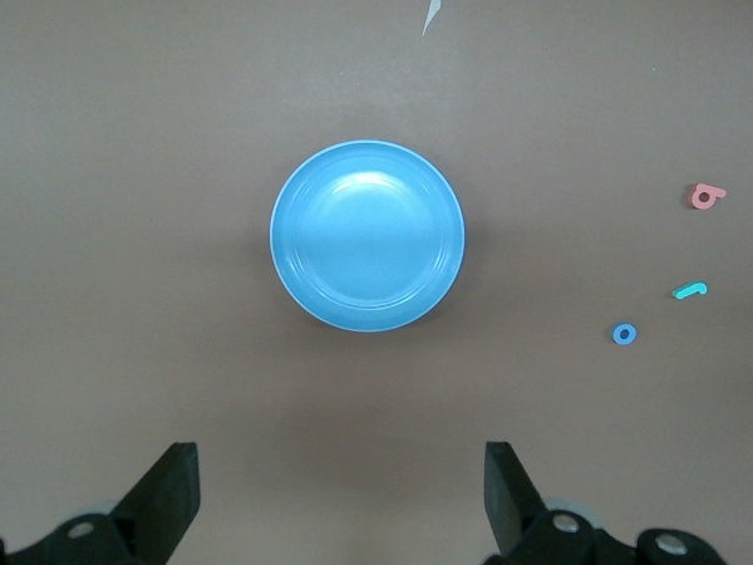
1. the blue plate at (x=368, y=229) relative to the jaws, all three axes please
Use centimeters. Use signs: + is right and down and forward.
[+0.4, -7.3, +35.6]
